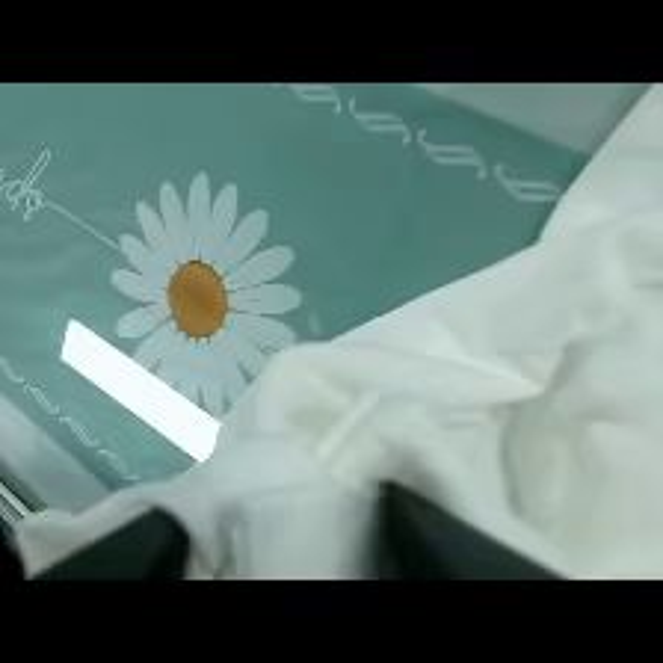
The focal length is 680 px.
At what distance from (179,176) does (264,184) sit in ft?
0.18

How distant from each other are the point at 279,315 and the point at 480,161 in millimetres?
118

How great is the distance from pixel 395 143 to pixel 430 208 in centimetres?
3.4

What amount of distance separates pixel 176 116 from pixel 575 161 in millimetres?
205

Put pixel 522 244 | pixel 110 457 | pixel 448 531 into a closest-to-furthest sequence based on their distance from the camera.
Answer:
pixel 448 531
pixel 522 244
pixel 110 457

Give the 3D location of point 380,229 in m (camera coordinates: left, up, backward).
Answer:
(-0.041, 0.062, -0.304)

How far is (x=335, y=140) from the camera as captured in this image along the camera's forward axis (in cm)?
31.2

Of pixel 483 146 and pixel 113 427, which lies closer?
pixel 483 146

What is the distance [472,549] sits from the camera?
0.14 metres

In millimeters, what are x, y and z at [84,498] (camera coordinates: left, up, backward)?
(125, -80, -417)

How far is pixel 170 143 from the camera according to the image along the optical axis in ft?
1.19

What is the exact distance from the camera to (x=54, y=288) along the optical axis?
41.5cm

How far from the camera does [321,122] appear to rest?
315 millimetres

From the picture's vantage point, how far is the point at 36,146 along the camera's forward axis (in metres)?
0.41

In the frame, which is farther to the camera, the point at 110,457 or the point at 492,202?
the point at 110,457

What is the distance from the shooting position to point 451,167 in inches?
11.18

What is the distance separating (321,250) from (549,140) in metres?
0.11

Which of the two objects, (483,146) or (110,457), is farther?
(110,457)

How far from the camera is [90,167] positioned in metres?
0.39

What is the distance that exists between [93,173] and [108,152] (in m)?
0.01

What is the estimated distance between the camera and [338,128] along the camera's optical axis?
1.018 ft

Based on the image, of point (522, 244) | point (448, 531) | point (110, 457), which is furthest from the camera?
point (110, 457)

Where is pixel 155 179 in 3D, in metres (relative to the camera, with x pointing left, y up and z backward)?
(0.073, 0.104, -0.372)
